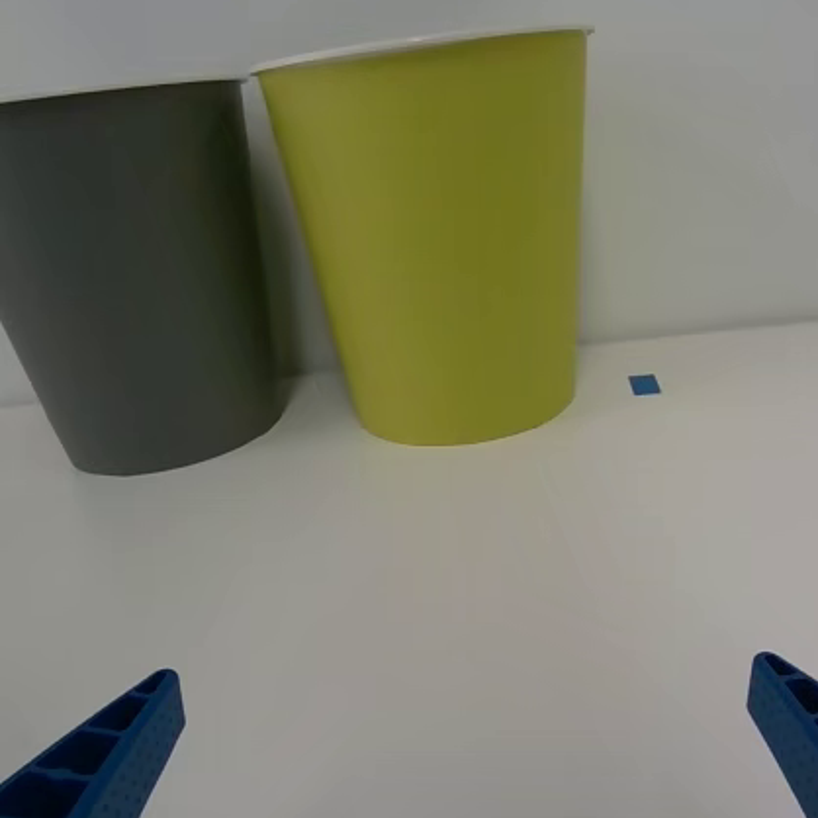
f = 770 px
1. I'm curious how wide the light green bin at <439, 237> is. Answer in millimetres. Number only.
168
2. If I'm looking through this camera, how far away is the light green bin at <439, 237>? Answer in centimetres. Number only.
42.5
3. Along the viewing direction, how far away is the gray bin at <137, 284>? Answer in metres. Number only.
0.450
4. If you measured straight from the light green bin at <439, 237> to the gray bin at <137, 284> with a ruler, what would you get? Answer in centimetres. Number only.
18.2
